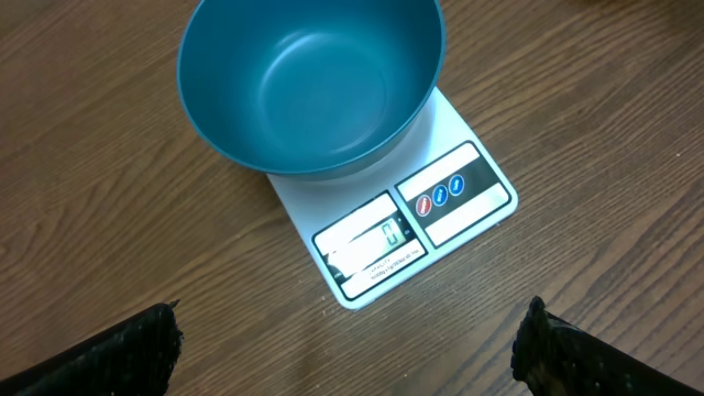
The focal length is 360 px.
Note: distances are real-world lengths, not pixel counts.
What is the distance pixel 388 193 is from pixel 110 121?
289 mm

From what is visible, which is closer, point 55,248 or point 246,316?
point 246,316

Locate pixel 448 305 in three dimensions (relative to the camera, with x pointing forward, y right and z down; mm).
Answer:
(259, 69, 77)

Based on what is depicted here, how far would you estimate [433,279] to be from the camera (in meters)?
0.27

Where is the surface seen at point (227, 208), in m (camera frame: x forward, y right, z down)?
(0.306, -0.108, 0.008)

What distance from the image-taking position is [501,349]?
247mm

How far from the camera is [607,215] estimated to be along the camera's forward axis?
260mm

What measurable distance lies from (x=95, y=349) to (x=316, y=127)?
8.77 inches

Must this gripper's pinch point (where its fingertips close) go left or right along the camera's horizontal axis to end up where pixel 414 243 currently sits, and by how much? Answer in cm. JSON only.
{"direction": "right", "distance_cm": 4.5}

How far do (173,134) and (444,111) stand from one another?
0.25 metres

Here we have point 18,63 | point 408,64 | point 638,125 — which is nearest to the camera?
point 408,64

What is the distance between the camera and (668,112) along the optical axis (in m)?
0.27

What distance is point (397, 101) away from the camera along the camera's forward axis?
0.26 meters

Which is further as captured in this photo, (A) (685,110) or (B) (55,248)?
(B) (55,248)

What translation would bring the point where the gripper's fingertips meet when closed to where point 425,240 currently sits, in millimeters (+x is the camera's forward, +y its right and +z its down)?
(164, 53, -4)

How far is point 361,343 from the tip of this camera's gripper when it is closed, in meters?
0.18

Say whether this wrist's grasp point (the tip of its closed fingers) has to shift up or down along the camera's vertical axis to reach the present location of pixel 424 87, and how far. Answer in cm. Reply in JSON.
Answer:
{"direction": "up", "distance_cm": 10.2}

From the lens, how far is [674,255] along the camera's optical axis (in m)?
0.25

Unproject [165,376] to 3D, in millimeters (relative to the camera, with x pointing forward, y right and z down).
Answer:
(91, -48, 46)

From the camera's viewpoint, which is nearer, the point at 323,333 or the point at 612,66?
the point at 323,333

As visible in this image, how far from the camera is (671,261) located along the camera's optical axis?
0.807 feet

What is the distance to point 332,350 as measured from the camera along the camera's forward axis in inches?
10.34

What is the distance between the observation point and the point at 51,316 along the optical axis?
0.30 meters

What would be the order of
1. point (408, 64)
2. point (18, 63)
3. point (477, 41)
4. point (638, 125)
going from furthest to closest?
point (18, 63) > point (477, 41) > point (638, 125) > point (408, 64)

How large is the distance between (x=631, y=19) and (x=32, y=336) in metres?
0.57

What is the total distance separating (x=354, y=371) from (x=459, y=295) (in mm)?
93

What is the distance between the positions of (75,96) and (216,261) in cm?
24.7
